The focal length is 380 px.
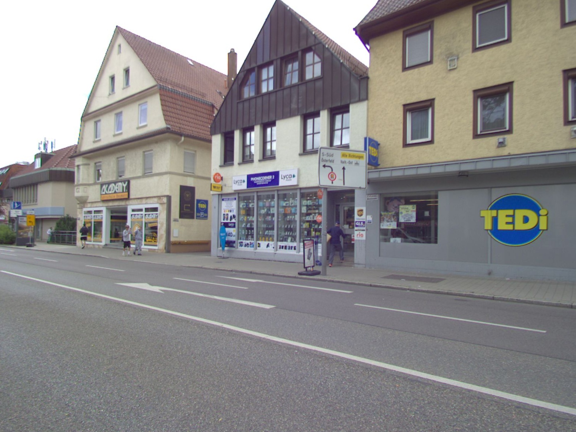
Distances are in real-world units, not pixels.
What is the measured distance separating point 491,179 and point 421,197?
2.75m

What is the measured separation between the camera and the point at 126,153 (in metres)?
25.0

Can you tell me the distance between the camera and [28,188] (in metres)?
46.0

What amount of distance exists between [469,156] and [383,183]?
285 centimetres

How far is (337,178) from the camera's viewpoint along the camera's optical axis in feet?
40.0

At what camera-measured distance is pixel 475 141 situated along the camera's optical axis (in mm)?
12257

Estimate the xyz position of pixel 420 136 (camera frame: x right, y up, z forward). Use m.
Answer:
(4.60, 2.70, 13.60)

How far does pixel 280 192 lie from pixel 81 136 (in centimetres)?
2097

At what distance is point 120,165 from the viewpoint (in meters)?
25.9

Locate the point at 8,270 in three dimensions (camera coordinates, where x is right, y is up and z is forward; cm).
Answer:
(-978, -186, 1250)

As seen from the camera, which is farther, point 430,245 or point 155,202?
point 155,202

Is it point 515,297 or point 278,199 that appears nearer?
point 515,297

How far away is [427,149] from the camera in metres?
13.1

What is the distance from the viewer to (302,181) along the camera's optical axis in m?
16.1

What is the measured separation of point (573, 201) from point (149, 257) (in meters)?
18.3

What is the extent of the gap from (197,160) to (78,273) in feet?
42.7

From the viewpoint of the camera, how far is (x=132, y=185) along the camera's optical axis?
2445cm

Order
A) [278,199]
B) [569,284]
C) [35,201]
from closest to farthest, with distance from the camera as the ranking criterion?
[569,284] → [278,199] → [35,201]

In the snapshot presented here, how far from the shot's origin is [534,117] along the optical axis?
11.3 metres

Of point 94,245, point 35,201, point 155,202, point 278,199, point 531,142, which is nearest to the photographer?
point 531,142

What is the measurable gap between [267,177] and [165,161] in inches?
332

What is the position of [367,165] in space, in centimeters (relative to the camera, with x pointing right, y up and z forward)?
(259, 161, 1260)
